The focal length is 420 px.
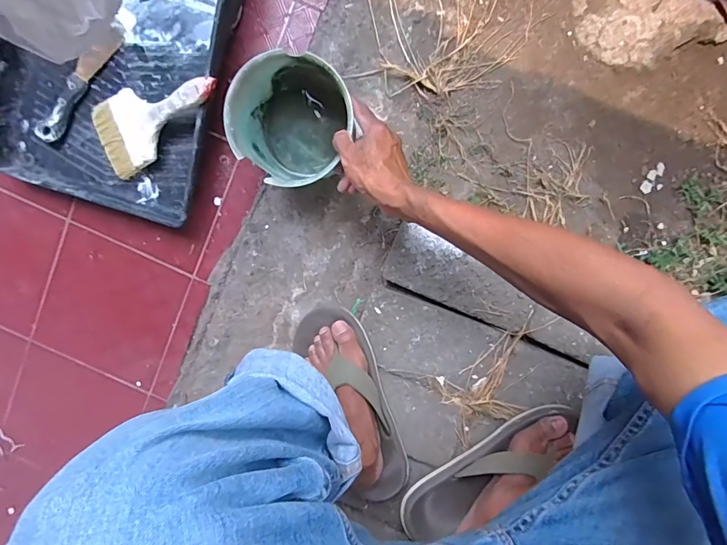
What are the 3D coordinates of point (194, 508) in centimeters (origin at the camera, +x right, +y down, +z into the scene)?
(-6.9, 9.7, 17.8)

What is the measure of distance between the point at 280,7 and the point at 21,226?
1.621 feet

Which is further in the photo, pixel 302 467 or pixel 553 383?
pixel 553 383

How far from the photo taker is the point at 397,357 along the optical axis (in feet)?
1.947

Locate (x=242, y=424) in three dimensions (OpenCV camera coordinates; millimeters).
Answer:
(-72, 92, 260)

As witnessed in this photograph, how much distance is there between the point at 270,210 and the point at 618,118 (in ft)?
1.619

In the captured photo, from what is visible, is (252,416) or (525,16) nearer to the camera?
(252,416)

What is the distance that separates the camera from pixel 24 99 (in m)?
0.605

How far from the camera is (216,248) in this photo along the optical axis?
632 millimetres

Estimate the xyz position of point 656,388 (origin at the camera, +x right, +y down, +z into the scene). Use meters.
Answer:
(0.178, 0.070, 0.246)

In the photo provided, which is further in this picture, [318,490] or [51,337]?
[51,337]

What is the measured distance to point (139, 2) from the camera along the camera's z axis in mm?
581

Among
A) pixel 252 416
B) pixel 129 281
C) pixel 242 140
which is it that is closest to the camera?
pixel 252 416

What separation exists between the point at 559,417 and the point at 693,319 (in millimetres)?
348

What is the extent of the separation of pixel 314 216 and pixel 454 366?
291 mm

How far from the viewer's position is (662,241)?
1.851ft

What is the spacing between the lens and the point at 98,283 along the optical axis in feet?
2.192

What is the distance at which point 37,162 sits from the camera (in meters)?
0.626

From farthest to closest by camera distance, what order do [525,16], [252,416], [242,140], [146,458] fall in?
[525,16] > [242,140] > [252,416] > [146,458]

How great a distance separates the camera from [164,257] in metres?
0.643

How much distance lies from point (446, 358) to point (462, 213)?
0.942ft

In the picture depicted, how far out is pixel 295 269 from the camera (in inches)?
24.78

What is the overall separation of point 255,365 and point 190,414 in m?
0.118
